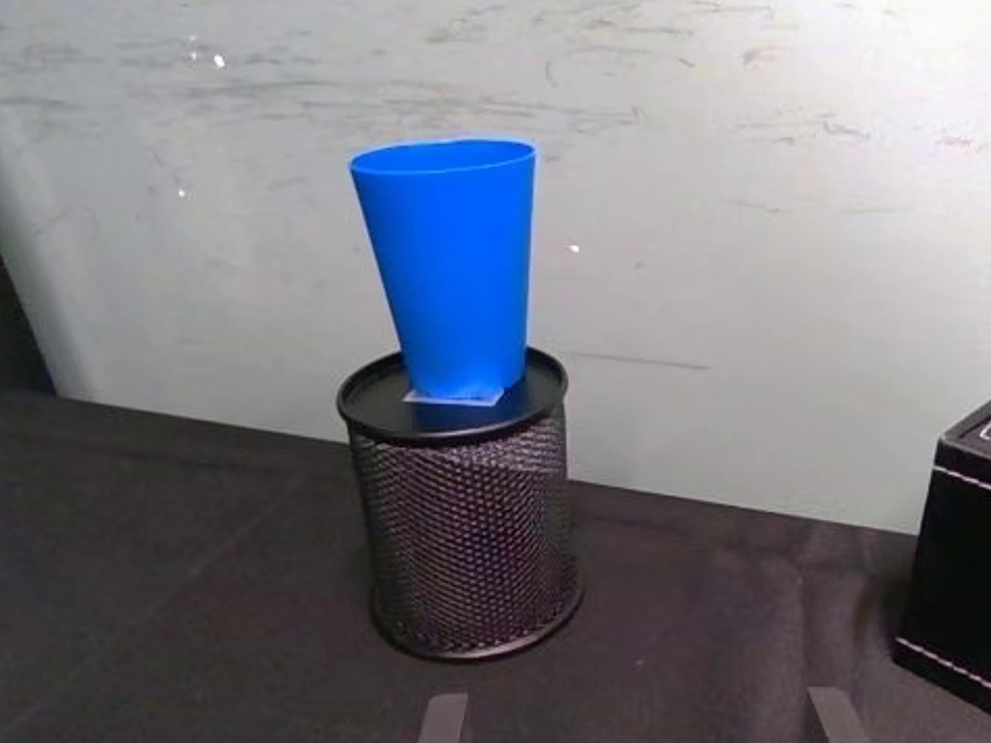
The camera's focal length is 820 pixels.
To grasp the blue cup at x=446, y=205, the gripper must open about 5.0 centimeters.
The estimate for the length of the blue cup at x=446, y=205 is 9.5 centimeters.
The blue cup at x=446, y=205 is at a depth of 25.6 centimeters.
